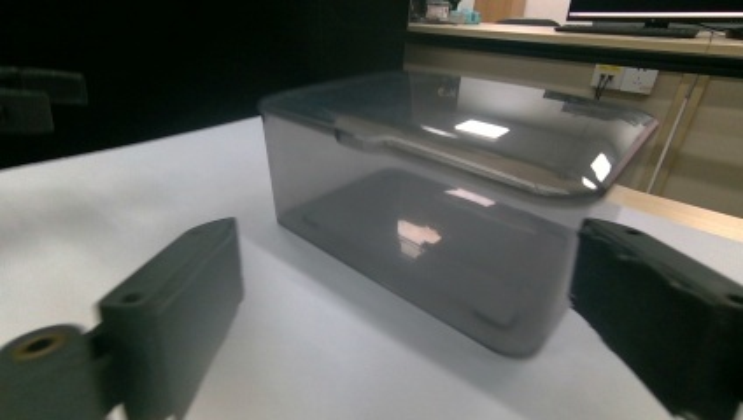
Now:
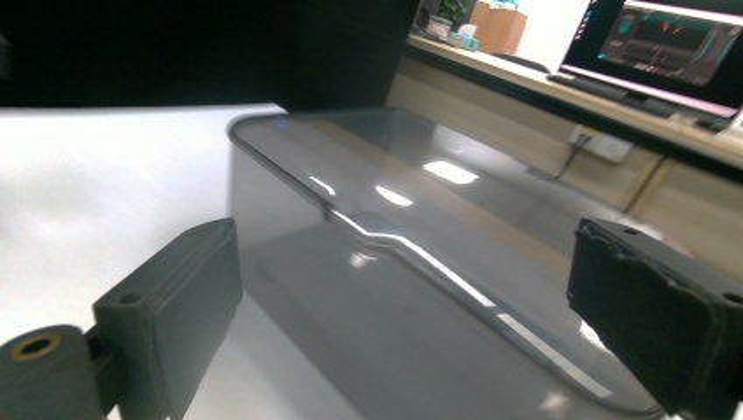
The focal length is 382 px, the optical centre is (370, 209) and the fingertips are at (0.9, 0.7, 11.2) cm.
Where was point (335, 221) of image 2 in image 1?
[347, 141]
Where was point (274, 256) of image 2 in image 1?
[318, 209]
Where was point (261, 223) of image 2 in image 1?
[301, 183]
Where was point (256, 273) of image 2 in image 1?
[305, 224]
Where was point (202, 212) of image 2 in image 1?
[253, 193]
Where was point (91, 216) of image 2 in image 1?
[168, 207]
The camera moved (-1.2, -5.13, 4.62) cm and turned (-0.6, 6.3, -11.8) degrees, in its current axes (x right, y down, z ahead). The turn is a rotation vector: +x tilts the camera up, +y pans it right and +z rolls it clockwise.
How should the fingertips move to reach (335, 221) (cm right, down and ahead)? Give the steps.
In image 1: (347, 141)
Lens distortion: small
Corrected for the turn = (347, 141) rotated by (0.6, -6.3, 11.8) degrees = (320, 128)
Parallax in y = 128 - 221 = -93 px
Pixels from centre = 128 - 209 = -81 px
Depth = (focal length * move down - pixels from centre * move ahead) / parallax = (382 * (-5.13) - (-81) * 4.62) / (-93) = (-1959.66 - (-374.22)) / (-93) = -1585.44 / (-93) = 17.0 cm
Right of the camera = (x - centre x) * depth / focal length = (335 - 370) * 17.0 / 382 = -1.6 cm
Down from the camera = (y - centre y) * depth / focal length = (221 - 209) * 17.0 / 382 = 0.5 cm
From the fingertips = (right, down, depth) - fingertips = (-1.6, 0.5, 17.0) - (0.9, 0.7, 11.2) = (-2.5, -0.2, 5.8) cm
Would the fingertips close on that exact spot? no
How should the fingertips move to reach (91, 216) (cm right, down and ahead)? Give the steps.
In image 1: (168, 207)
Lens distortion: small
Corrected for the turn = (168, 207) rotated by (0.6, -6.3, 11.8) degrees = (116, 154)
Parallax in y = 154 - 216 = -62 px
Pixels from centre = 154 - 209 = -55 px
Depth = (focal length * move down - pixels from centre * move ahead) / parallax = (382 * (-5.13) - (-55) * 4.62) / (-62) = (-1959.66 - (-254.1)) / (-62) = -1705.56 / (-62) = 27.5 cm
Right of the camera ≈ -20.3 cm
Down from the camera ≈ 0.5 cm
From the fingertips = (right, down, depth) - fingertips = (-20.3, 0.5, 27.5) - (0.9, 0.7, 11.2) = (-21.2, -0.2, 16.3) cm
Would the fingertips close on that exact spot? no
